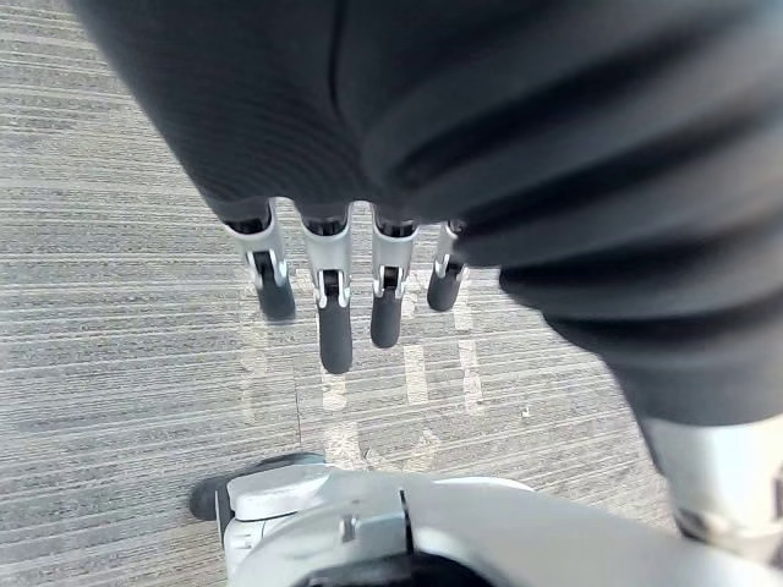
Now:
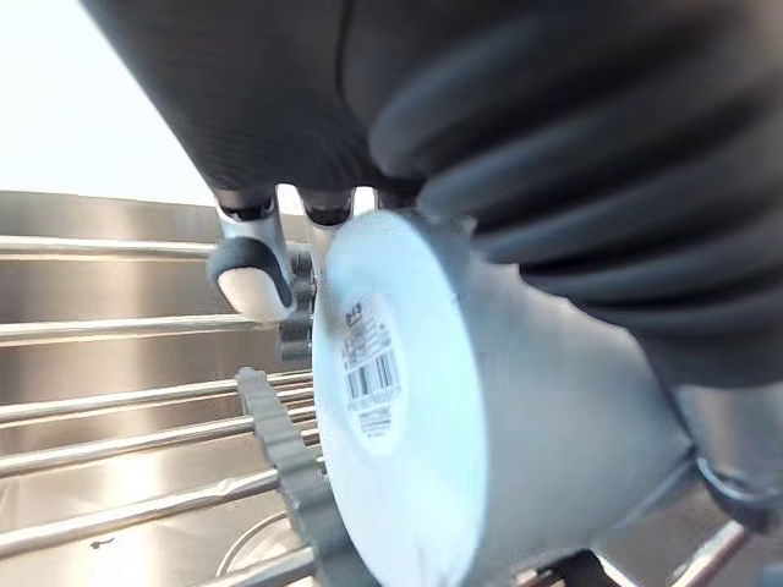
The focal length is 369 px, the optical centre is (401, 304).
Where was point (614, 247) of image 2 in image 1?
on the gripper
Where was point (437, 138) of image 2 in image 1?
on the gripper
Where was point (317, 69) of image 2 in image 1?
on the gripper
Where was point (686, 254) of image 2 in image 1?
moved
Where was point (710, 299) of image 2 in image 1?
moved
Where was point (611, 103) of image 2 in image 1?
on the gripper
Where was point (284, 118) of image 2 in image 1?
on the gripper
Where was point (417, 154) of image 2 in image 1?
on the gripper
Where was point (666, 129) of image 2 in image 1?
on the gripper
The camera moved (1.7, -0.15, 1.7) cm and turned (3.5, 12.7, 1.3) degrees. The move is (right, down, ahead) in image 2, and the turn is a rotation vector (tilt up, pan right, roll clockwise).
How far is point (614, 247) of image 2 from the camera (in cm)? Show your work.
Match in image 1: it moves with the camera, so can't triangulate
Depth ≈ 5.3 cm
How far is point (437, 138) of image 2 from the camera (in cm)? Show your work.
Match in image 1: it moves with the camera, so can't triangulate
Depth ≈ 5.4 cm
